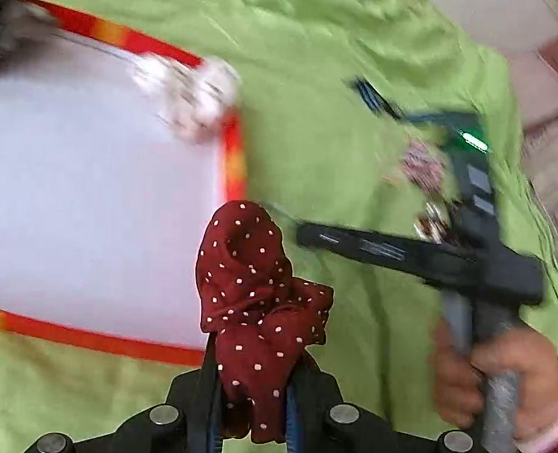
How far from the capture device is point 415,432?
0.807 ft

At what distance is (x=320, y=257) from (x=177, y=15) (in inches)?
14.00

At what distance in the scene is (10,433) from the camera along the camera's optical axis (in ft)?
0.363

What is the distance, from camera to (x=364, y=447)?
0.063 metres

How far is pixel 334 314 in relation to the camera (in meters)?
0.270

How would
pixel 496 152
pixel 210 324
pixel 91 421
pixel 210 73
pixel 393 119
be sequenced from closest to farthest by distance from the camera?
pixel 210 324 < pixel 91 421 < pixel 210 73 < pixel 393 119 < pixel 496 152

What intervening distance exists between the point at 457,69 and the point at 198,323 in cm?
76.1

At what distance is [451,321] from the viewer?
20.7cm

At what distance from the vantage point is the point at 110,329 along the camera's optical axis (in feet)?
0.559

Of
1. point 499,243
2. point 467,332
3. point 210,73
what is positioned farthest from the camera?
point 210,73

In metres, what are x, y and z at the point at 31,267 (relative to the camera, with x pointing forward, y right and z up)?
(0.161, -0.129, -0.020)

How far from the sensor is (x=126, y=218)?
21.3 centimetres

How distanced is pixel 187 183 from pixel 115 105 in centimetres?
8.8

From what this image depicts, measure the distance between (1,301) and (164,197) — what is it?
4.97 inches

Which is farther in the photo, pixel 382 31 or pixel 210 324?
pixel 382 31

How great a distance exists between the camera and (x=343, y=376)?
241mm

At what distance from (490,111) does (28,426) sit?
2.823ft

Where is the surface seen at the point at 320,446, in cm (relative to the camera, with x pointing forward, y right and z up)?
(6.9, 0.9, -4.7)

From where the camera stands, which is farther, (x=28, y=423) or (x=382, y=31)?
(x=382, y=31)

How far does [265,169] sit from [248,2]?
1.274 ft

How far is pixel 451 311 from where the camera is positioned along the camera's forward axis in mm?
207

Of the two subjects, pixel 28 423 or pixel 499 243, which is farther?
pixel 499 243

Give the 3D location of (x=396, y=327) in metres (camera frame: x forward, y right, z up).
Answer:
(0.301, 0.102, -0.085)
